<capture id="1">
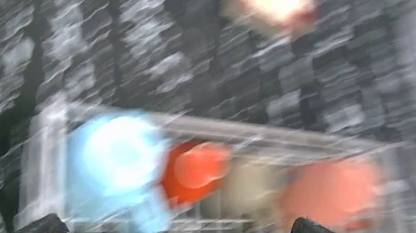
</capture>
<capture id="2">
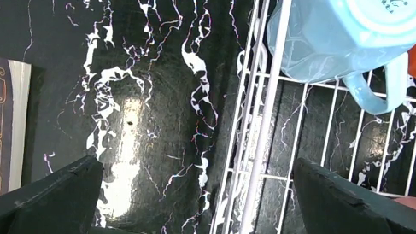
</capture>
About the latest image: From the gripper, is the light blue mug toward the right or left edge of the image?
right
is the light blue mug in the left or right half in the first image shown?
left
